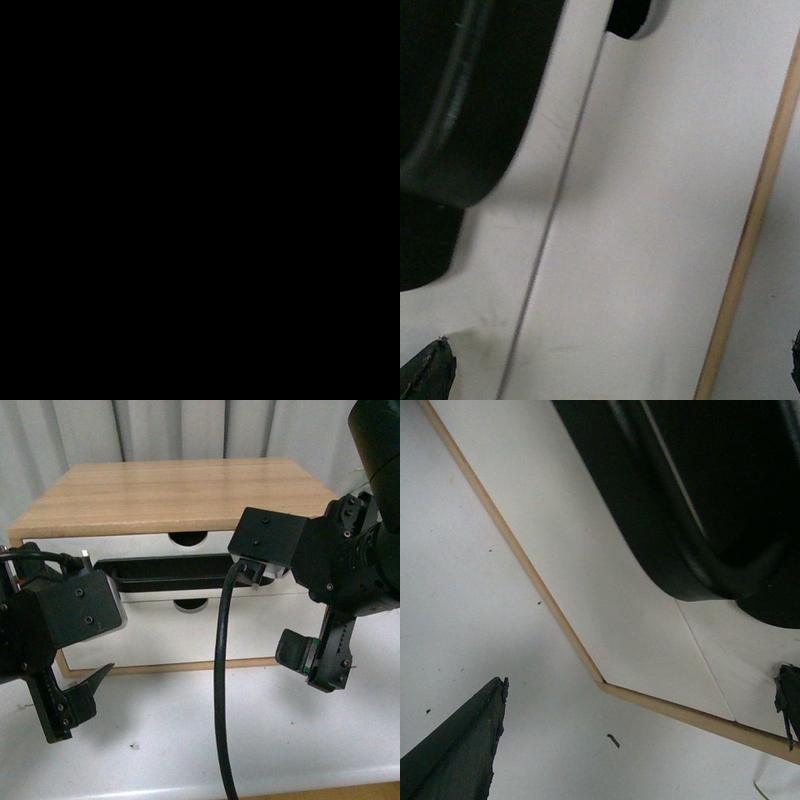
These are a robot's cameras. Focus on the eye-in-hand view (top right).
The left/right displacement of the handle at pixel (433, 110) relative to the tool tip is 3.0 centimetres left.
